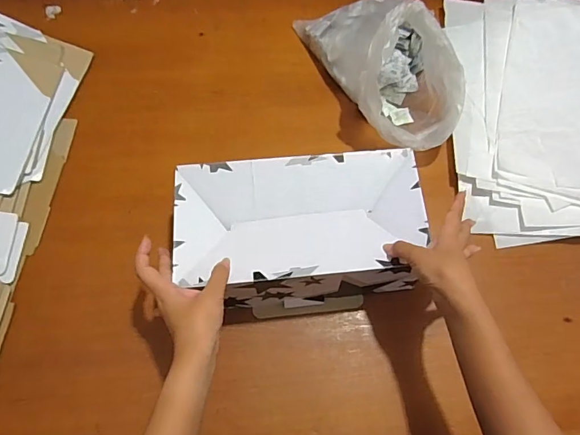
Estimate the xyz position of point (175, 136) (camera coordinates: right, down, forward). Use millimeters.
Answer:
(-167, -117, 654)

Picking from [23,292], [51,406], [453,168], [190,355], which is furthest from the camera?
[453,168]

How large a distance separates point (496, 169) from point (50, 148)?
61.1 cm

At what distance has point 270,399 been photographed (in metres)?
0.508

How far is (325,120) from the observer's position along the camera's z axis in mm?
660

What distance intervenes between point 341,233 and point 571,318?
0.316 meters

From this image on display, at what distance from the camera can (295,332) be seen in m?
0.535

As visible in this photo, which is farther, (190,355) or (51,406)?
(51,406)

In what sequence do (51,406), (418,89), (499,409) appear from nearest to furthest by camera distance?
(499,409) < (51,406) < (418,89)

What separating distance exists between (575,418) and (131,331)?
1.749 ft

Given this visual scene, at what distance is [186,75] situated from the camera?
68.8cm

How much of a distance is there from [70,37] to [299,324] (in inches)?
22.18

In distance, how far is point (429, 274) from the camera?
15.92 inches

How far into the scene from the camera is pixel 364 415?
0.487 metres

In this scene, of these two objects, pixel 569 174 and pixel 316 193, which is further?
pixel 569 174

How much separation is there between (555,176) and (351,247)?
1.029ft

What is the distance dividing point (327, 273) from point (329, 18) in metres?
0.425

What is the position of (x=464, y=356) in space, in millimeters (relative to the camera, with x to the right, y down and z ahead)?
(155, 123, 378)

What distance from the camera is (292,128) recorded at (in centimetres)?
66.5

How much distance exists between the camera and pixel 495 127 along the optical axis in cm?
62.4

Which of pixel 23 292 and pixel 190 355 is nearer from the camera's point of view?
pixel 190 355

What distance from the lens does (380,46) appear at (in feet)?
1.759

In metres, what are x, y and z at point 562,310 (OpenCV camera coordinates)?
(0.346, 0.119, 0.541)
